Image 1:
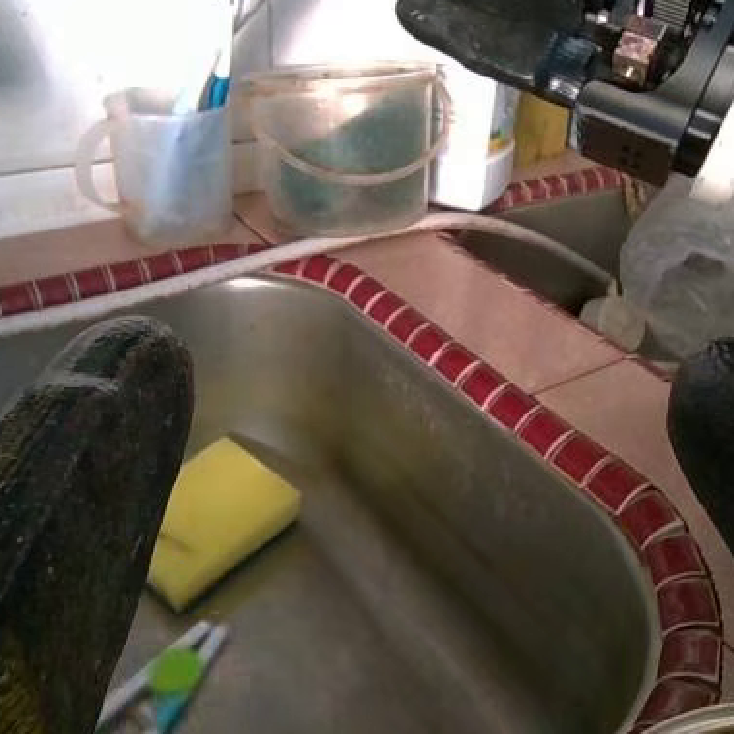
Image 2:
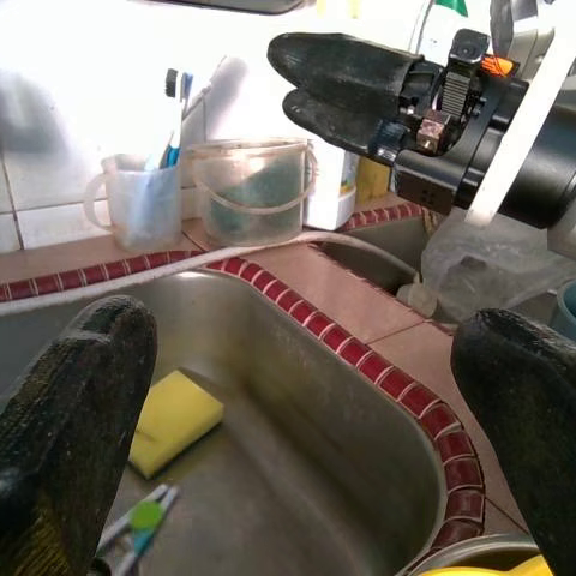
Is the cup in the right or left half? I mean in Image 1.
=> left
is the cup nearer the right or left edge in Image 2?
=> left
